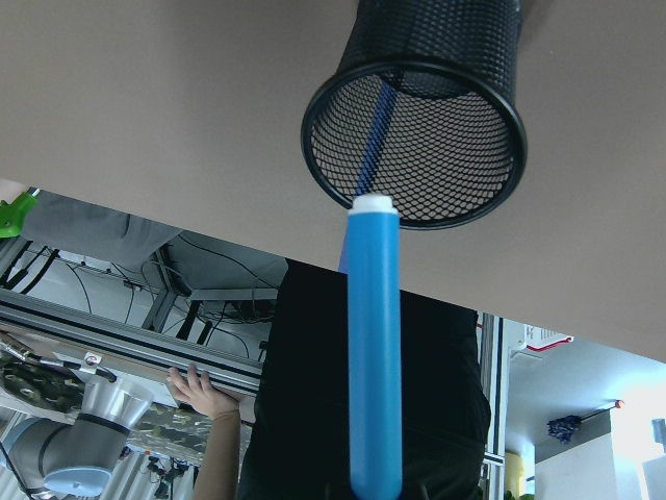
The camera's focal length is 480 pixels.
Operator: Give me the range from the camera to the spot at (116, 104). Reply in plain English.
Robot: About 35.8 centimeters from the camera.
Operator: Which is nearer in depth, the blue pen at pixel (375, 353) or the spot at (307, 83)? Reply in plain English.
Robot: Should be the blue pen at pixel (375, 353).
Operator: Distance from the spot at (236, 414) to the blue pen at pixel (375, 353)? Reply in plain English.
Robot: About 99.9 centimeters apart.
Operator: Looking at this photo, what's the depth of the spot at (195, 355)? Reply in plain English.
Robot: Roughly 102.2 centimeters.
